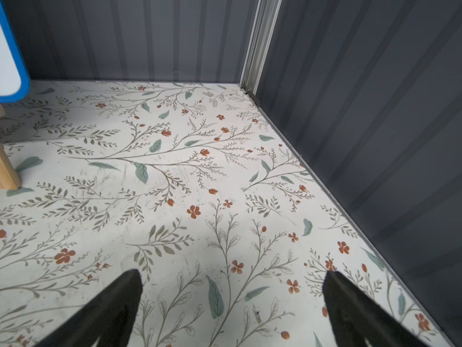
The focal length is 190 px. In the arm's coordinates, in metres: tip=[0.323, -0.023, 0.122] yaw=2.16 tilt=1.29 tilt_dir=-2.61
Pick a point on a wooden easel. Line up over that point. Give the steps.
Wooden easel: at (9, 178)
Going straight down, the gripper lands at: (210, 331)
Error right in the image ~ -0.229 m
Error up in the image ~ 0.109 m
Image right, in the arm's axes = (cos(yaw), sin(yaw)) = (cos(2.16), sin(2.16)) = (-0.556, 0.831)
Image up, in the arm's axes = (-sin(yaw), cos(yaw)) = (-0.831, -0.556)
Move = error right * image right + error up * image up = -0.229 * (-0.556, 0.831) + 0.109 * (-0.831, -0.556) = (0.037, -0.251) m
Target = tip + move = (0.323, -0.023) + (0.037, -0.251) = (0.360, -0.274) m
Length of the move = sqrt(0.037**2 + (-0.251)**2) = 0.254 m
Already lined up (within 0.02 m)? 0.254 >= 0.02, so no
